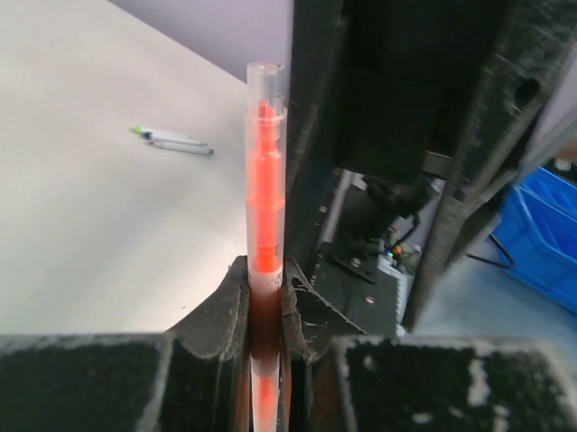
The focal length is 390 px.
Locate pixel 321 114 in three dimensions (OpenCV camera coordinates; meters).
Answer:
(0.011, -0.036, 0.140)

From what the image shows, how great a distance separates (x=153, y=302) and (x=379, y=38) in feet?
0.964

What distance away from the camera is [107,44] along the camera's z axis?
0.619 meters

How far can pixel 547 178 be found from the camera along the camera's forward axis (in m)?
1.014

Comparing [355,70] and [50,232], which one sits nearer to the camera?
[355,70]

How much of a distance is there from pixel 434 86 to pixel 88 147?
1.350 ft

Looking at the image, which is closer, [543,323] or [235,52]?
[543,323]

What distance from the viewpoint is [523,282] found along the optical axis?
0.717 m

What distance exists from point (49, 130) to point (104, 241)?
0.557 ft

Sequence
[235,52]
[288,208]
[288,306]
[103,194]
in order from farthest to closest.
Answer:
[235,52]
[103,194]
[288,208]
[288,306]

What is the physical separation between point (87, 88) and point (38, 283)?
0.316m

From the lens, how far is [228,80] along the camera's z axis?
73.3 centimetres

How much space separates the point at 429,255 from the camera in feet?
0.401

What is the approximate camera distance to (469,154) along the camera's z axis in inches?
4.81

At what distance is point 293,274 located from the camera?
0.117 meters

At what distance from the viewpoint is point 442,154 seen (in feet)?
0.537

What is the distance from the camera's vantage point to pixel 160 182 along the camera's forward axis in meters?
0.457

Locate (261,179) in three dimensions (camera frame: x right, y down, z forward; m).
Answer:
(-0.007, -0.009, 0.095)

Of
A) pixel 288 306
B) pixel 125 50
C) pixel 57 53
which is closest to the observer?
pixel 288 306

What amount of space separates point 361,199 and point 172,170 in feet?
0.833

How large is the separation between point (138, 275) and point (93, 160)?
0.527 ft

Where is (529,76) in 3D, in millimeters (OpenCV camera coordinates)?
(71, -42, 118)

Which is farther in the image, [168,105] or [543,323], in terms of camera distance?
[543,323]
